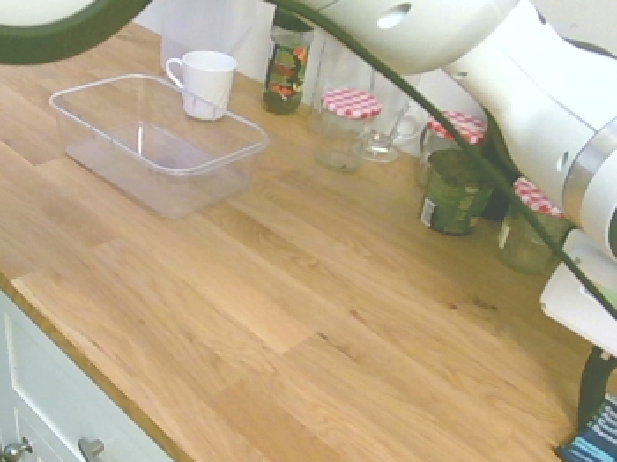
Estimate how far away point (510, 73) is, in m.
0.434
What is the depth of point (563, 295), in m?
0.566
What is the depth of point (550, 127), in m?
0.439
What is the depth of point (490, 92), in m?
0.443
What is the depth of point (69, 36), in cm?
19.5
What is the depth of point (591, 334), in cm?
55.6
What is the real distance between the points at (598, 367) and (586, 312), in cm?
5.2
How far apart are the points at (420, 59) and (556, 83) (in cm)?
19.8
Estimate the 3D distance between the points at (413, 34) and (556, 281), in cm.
36.3
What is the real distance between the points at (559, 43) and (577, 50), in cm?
1.7
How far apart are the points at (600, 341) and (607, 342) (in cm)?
0.6
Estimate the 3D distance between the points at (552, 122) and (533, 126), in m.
0.016
